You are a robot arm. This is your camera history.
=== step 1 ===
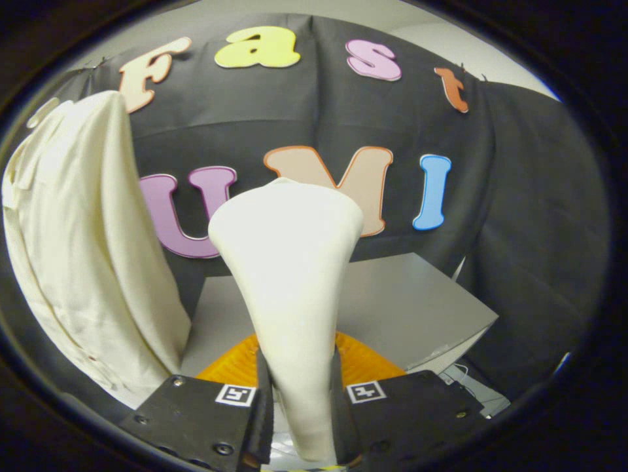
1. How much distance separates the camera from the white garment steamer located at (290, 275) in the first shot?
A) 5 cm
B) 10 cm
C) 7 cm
B
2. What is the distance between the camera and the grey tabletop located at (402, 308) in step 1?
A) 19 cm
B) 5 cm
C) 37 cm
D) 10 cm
C
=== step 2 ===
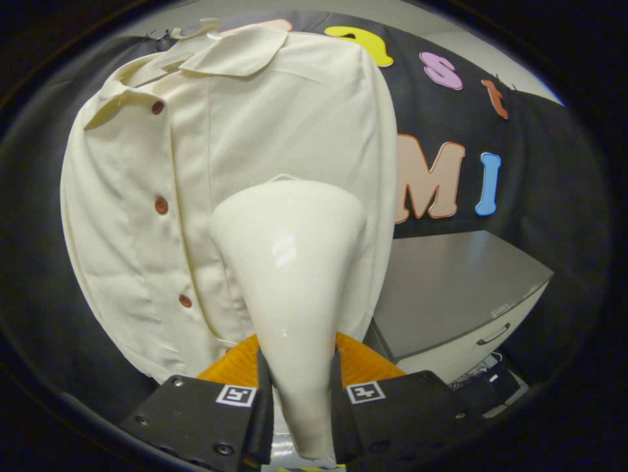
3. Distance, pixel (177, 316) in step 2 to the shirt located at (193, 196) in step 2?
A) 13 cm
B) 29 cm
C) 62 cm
A
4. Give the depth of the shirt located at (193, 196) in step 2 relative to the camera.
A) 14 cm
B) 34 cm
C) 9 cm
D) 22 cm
A
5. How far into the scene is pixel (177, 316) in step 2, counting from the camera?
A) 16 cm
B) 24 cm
A
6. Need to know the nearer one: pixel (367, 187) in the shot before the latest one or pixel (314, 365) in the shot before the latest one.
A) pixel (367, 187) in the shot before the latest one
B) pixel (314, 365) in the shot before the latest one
B
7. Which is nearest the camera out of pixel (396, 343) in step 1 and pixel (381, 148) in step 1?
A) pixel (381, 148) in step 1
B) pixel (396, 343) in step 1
B
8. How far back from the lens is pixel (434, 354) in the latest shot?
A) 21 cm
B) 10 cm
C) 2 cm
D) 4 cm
A
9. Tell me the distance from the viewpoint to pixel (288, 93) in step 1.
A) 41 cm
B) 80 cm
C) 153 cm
A
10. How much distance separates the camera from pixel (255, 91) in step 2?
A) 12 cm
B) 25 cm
A
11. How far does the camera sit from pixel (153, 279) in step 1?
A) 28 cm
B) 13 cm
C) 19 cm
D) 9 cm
C
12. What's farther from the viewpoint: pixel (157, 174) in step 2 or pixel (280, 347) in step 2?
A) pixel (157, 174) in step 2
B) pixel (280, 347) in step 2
A
